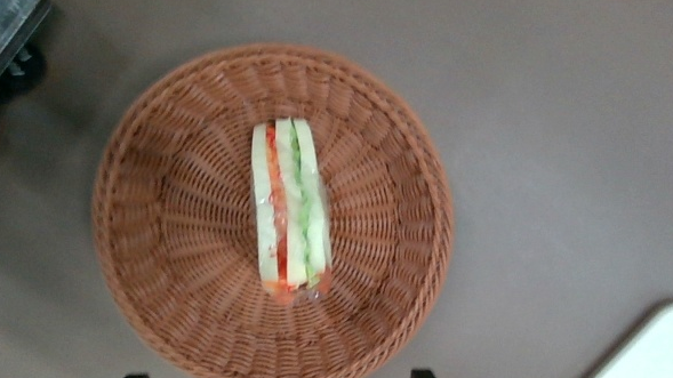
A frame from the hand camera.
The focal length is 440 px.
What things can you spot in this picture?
I can see a brown woven basket with a wrapped sandwich in it on a grey surface, plus a dark object and a white object partly in view at the corners.

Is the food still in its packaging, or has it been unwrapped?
It still appears to be wrapped in clear plastic.

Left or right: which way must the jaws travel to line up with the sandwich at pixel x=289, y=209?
left

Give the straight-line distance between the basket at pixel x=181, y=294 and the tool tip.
26.7 cm

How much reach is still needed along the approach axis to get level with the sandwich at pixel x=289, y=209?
15.3 cm

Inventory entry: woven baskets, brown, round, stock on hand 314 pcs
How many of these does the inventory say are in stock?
314 pcs

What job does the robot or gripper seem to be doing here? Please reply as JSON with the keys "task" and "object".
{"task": "putting something into a container or taking it out", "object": "sandwich"}

